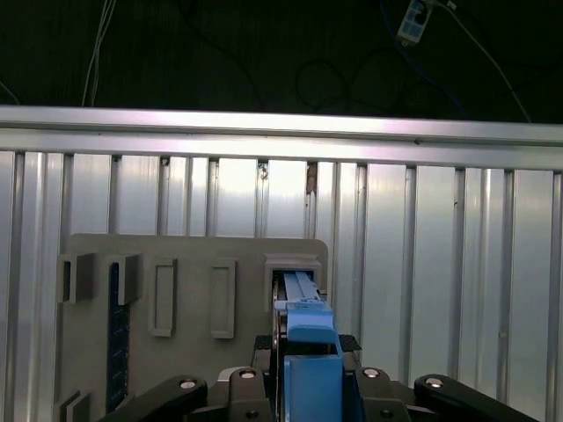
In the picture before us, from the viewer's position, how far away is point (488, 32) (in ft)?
3.664

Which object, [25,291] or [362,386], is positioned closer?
[362,386]

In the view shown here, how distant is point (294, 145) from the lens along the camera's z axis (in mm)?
284

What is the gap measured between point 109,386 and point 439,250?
0.271 meters

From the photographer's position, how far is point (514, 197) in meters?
0.281

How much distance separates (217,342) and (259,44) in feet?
3.510

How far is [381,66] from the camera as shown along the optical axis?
111.4 cm

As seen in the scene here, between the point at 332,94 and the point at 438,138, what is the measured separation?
89.7 cm

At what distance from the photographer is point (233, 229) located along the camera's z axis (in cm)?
28.1

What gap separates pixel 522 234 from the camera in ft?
0.920

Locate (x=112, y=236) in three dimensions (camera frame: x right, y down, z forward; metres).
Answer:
(-0.132, 0.016, 0.273)

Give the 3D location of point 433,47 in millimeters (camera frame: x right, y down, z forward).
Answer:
(495, -544, 1115)

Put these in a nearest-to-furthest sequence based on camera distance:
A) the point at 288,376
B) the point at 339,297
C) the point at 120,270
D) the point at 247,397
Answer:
the point at 247,397
the point at 288,376
the point at 120,270
the point at 339,297

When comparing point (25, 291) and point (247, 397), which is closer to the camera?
point (247, 397)

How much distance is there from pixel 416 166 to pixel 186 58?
41.25 inches

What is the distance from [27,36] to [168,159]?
126.2 cm

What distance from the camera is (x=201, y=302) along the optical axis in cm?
27.0

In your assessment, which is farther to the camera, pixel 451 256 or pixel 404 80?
pixel 404 80

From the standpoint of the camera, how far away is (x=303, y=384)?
12.3 centimetres

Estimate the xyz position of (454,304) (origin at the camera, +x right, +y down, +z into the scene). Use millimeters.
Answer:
(141, 72, 280)

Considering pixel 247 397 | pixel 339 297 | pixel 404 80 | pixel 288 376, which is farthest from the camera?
pixel 404 80

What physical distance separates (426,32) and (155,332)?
1.230 m

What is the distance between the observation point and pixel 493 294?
0.919 feet
